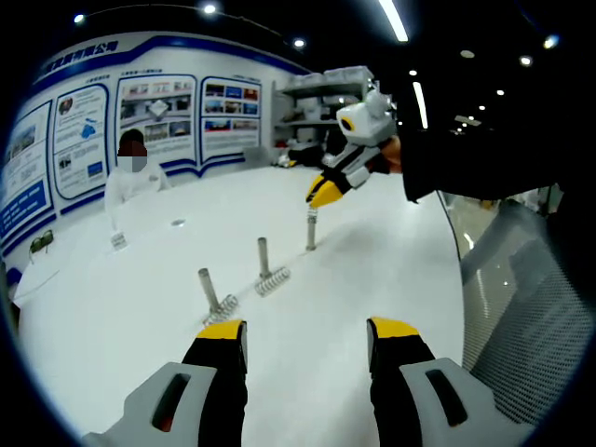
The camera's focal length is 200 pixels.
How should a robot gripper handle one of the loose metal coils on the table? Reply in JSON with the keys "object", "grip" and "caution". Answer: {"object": "metal coil", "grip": "close gently across the sides of the coil", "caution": "avoid squeezing hard, as it could bend or slip away"}
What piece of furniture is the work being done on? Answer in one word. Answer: Table
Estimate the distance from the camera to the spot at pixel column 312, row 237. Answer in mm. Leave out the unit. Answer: 328
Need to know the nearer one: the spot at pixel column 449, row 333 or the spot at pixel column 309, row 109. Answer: spot at pixel column 449, row 333
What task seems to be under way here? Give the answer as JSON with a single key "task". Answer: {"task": "placing springs onto upright metal posts with robot grippers"}
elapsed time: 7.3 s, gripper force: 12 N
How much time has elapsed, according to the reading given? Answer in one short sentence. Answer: The elapsed time is 7.3 seconds.
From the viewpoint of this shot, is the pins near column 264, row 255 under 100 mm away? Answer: nope
